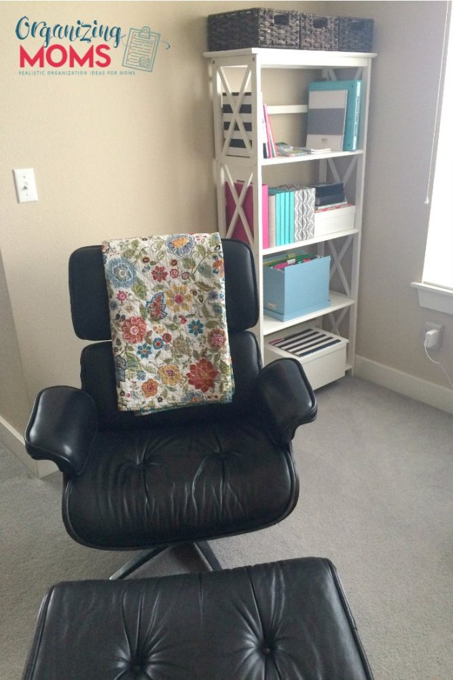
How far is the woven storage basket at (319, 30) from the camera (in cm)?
211.5
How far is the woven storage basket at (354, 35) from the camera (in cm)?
223.6
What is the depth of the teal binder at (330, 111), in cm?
233.2
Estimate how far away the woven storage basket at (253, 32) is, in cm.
198.9
